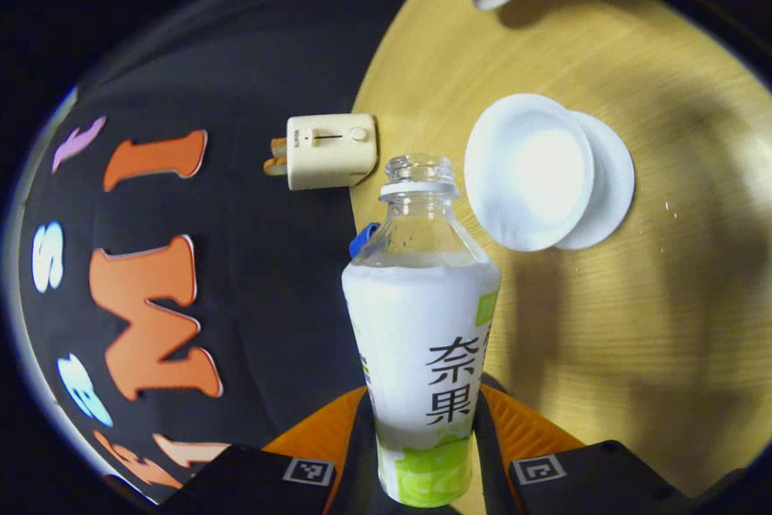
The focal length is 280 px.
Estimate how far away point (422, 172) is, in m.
0.09
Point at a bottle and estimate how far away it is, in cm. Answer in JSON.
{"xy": [421, 276], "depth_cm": 7.7}
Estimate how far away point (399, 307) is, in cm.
7.9
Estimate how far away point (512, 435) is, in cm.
8.6
